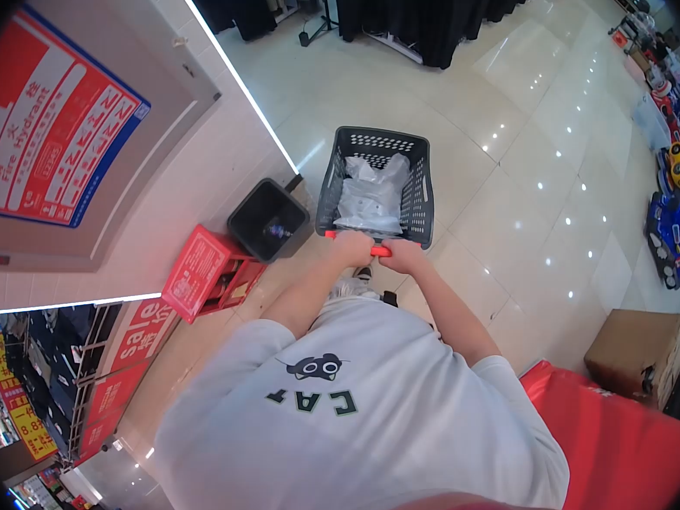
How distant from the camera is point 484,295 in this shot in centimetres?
146.4

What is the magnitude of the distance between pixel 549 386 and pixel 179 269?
2039 mm

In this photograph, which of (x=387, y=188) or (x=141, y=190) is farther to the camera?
(x=387, y=188)

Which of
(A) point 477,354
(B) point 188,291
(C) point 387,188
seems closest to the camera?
(A) point 477,354

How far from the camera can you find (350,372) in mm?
231

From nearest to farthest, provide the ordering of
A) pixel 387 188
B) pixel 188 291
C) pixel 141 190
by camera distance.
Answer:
pixel 141 190 < pixel 188 291 < pixel 387 188

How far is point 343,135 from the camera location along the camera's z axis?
3.365 feet

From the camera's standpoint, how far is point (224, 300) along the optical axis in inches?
47.14

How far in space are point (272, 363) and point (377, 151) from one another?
3.618ft

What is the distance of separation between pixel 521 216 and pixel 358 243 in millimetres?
1403

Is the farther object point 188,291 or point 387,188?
point 387,188

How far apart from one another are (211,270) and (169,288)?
0.23m

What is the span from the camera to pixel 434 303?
46.6 centimetres

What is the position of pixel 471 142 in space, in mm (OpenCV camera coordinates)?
(851, -733, 1477)

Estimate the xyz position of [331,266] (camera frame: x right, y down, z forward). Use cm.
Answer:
(-1.7, 2.5, 57.5)

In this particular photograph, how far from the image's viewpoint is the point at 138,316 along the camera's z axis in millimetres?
926

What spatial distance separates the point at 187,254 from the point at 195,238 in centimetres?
7.8

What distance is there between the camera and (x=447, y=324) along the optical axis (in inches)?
16.59

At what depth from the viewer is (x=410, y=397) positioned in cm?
21.1

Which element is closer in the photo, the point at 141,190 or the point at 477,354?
the point at 477,354

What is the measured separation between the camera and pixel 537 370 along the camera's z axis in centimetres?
122.3

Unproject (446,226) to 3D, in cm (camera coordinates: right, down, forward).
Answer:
(66.7, -18.2, 156.7)

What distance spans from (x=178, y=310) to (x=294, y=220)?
751 millimetres
